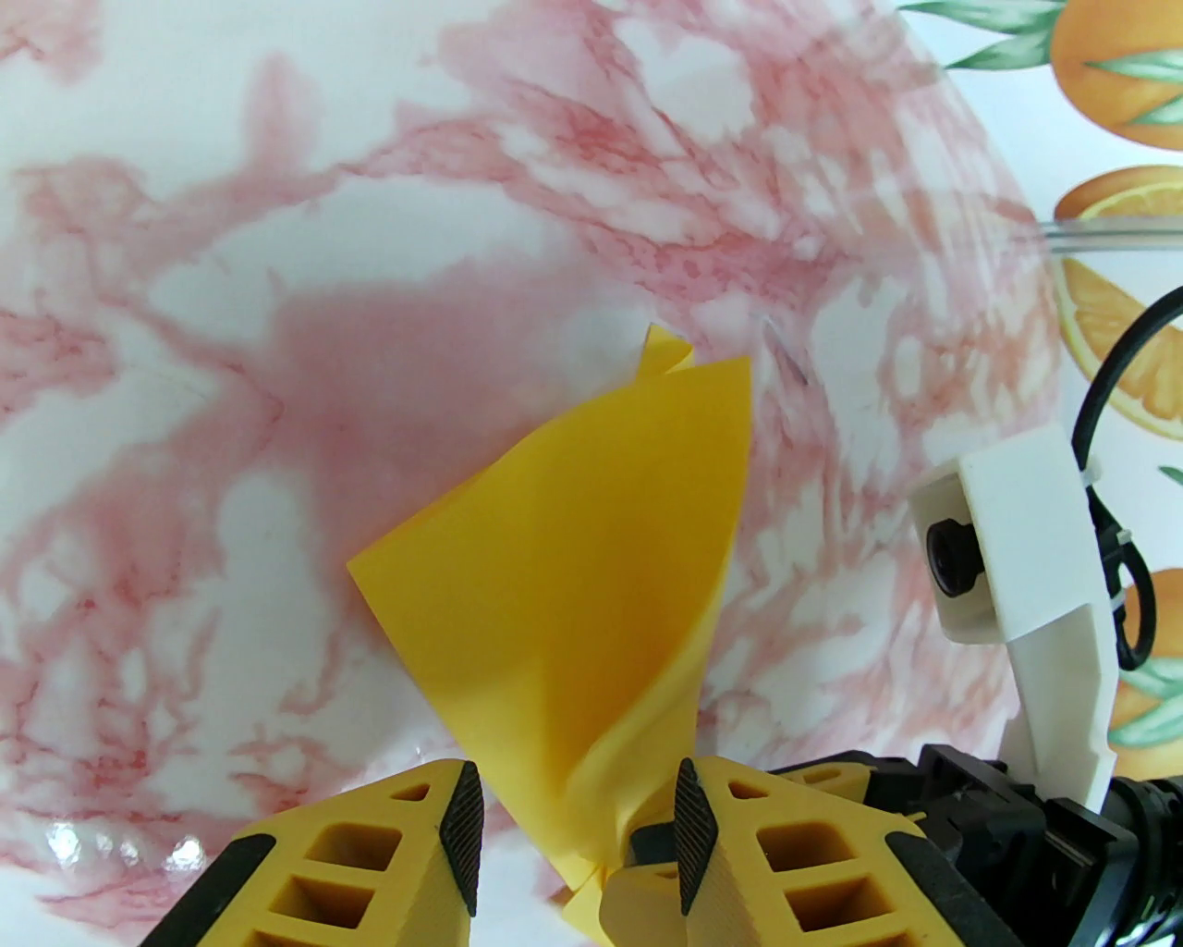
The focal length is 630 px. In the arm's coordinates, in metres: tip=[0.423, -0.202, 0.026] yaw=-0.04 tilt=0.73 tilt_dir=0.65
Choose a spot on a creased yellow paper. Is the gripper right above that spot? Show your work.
Creased yellow paper: pixel (548, 603)
Spot straight below the gripper: (475, 720)
Error right in the picture ≈ 0.015 m
Error up in the picture ≈ 0.022 m
Picture right, in the arm's axes = (cos(yaw), sin(yaw)) = (cos(-0.04), sin(-0.04)) = (0.999, -0.040)
Picture up, in the arm's axes = (-sin(yaw), cos(yaw)) = (0.040, 0.999)
Move = error right · picture right + error up · picture up = 0.015 · (0.999, -0.040) + 0.022 · (0.040, 0.999) = (0.016, 0.021) m
Target = tip + move = (0.423, -0.202) + (0.016, 0.021) = (0.439, -0.181) m
Distance to move = √(0.016² + 0.021²) = 0.026 m
Lined up (within 0.02 m)? 0.026 ≥ 0.02, so no
